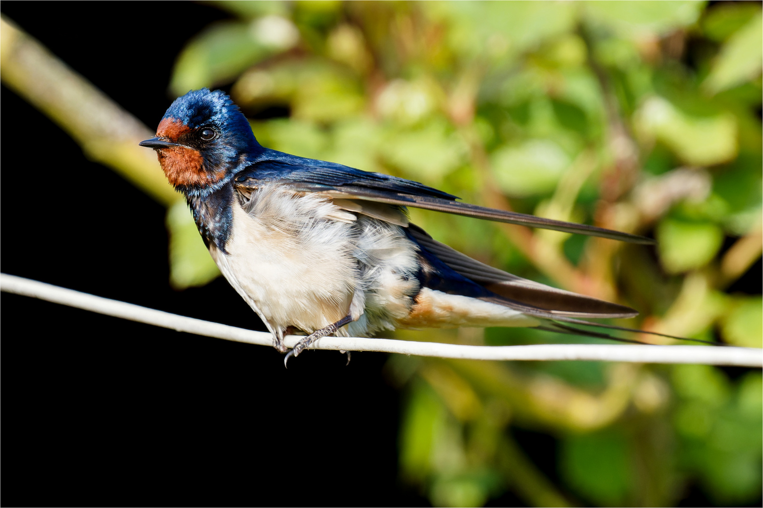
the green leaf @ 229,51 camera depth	38.2 cm.
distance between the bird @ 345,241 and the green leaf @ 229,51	11.5 cm.
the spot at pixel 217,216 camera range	30.2 cm.
